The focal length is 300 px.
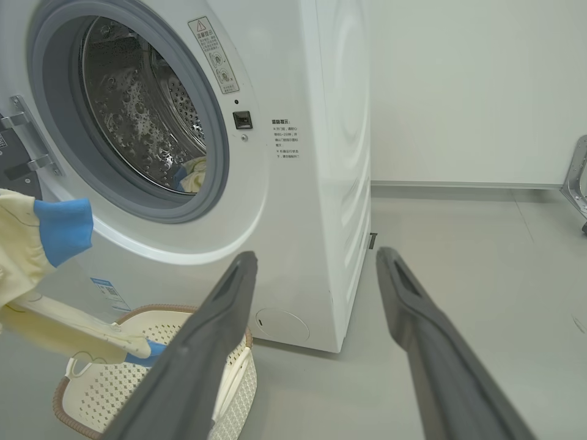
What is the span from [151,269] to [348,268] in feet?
1.27

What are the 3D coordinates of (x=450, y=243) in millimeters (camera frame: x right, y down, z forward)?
(447, 67, 835)

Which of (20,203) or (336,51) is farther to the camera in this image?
(336,51)

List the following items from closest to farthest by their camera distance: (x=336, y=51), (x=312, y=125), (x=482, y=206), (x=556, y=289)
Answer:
1. (x=312, y=125)
2. (x=336, y=51)
3. (x=556, y=289)
4. (x=482, y=206)

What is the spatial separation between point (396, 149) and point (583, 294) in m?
0.61

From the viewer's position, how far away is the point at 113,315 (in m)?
0.83

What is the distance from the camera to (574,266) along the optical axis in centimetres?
68.9

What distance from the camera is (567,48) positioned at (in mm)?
697

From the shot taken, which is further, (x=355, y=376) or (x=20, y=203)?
(x=355, y=376)

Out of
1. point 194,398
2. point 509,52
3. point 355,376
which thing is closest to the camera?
point 194,398

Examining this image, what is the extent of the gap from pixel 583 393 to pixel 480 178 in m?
0.65

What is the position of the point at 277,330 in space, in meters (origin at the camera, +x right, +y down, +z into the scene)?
(-0.031, 0.215, 0.596)

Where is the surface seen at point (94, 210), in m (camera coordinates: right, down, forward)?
(-0.373, -0.018, 0.594)

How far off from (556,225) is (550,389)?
559mm

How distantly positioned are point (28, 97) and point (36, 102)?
1.8cm

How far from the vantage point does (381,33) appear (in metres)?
0.80

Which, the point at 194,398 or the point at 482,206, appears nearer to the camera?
the point at 194,398

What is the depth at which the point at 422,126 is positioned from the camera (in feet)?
2.96

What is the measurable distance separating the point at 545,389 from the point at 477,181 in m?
0.65

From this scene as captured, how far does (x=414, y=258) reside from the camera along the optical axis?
80.1 centimetres

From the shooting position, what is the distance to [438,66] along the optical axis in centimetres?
80.4

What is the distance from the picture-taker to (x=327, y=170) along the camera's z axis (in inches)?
15.78

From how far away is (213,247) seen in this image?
21.38 inches
